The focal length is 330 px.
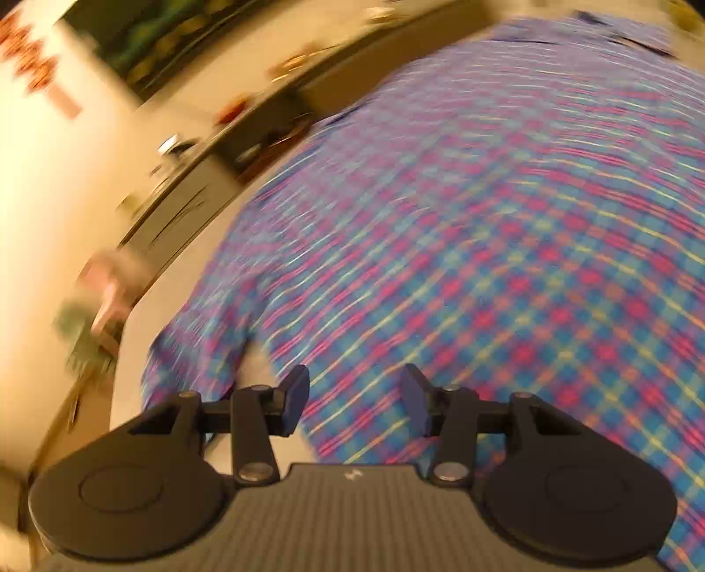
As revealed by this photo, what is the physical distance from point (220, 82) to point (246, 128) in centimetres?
32.3

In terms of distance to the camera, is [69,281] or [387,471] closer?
[387,471]

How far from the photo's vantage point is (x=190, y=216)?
1.450 metres

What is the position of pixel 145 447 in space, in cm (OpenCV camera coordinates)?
(-4.9, 3.5, 6.1)

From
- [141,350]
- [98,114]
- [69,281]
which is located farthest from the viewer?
[69,281]

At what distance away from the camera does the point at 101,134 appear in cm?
126.7

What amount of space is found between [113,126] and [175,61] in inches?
20.18

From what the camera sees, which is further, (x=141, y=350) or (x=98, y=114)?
(x=98, y=114)

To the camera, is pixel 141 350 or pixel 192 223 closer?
pixel 141 350

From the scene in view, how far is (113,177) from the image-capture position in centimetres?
145.0

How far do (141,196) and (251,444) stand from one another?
2.051m

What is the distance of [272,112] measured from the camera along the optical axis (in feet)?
4.817

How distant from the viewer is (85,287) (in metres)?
1.745

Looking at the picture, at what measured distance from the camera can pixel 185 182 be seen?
1344 millimetres

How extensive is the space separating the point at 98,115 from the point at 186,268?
1686mm

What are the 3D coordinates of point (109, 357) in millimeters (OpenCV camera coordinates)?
(-1712, 414, 1850)

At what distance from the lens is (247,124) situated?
146.1 centimetres

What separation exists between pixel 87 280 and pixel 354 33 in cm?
221.9

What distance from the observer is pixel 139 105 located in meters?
1.268

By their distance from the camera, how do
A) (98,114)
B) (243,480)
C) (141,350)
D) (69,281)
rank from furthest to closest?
(69,281) > (98,114) > (141,350) > (243,480)

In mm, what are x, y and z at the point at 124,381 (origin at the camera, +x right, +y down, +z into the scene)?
(-316, 115, 368)

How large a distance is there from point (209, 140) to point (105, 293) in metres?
1.276

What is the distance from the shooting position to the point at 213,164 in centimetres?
134.8
